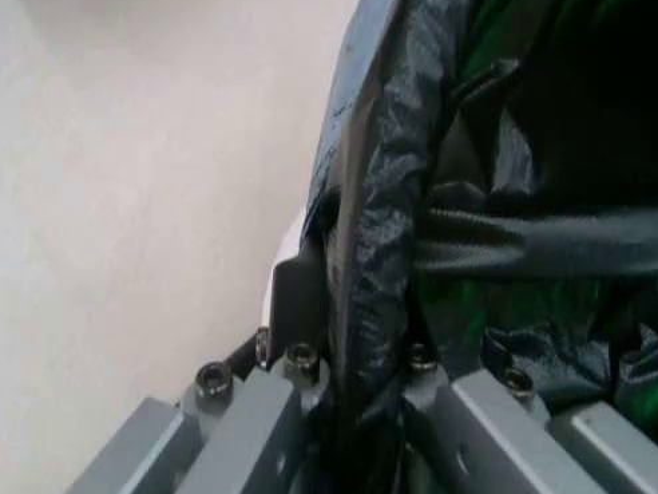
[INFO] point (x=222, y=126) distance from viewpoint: 36.7 centimetres
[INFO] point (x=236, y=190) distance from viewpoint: 40.0 centimetres
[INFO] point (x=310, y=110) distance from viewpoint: 41.3 centimetres
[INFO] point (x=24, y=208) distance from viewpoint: 29.8 centimetres
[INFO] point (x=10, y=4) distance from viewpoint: 25.0 centimetres
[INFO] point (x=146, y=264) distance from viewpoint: 37.3 centimetres
